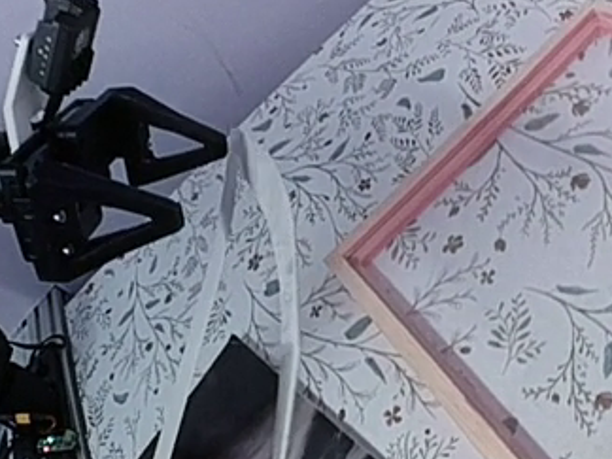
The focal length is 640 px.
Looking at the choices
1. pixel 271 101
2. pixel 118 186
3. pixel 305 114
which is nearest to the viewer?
pixel 118 186

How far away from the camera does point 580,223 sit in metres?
0.411

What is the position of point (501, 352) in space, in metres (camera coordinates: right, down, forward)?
(0.125, 0.076, 0.393)

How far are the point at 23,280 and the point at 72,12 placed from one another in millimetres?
611

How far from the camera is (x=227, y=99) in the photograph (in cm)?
82.6

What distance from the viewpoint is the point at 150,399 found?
58.0 centimetres

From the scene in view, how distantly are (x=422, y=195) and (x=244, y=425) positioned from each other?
0.228 m

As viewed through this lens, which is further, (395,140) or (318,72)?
(318,72)

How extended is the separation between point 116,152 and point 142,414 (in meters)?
0.278

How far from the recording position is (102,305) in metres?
0.738

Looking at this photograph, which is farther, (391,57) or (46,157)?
(391,57)

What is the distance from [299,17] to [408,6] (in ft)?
0.534

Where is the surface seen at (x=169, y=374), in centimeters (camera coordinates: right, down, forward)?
(-12.8, 13.6, 58.5)

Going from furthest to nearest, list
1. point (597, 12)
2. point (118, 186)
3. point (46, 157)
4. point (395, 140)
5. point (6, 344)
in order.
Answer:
point (6, 344) → point (395, 140) → point (597, 12) → point (46, 157) → point (118, 186)

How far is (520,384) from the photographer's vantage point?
371 mm

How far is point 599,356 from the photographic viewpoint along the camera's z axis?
349 millimetres

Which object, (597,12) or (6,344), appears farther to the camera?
(6,344)

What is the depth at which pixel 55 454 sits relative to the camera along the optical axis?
0.601 m

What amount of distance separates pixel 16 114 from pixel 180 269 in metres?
0.358

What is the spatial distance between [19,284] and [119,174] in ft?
0.690

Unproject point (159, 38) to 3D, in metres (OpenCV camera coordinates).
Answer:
(-0.177, -0.236, 0.756)

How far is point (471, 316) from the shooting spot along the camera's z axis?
1.390ft

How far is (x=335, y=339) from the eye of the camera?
0.486 m
